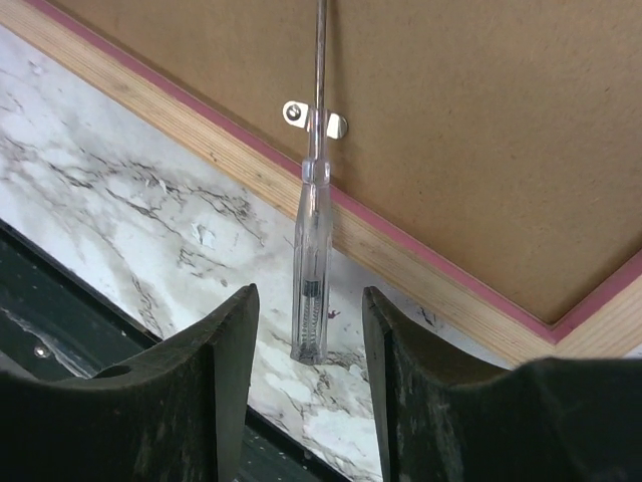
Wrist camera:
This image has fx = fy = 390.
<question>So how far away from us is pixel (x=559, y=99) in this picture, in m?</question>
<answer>0.101</answer>
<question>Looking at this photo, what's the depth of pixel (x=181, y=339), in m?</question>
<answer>0.094</answer>
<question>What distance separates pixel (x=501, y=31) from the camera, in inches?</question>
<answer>3.9</answer>
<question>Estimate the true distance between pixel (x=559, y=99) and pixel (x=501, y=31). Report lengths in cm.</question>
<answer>2.3</answer>
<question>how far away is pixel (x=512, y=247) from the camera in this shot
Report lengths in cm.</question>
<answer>12.1</answer>
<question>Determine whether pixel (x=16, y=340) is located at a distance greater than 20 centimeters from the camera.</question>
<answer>Yes</answer>
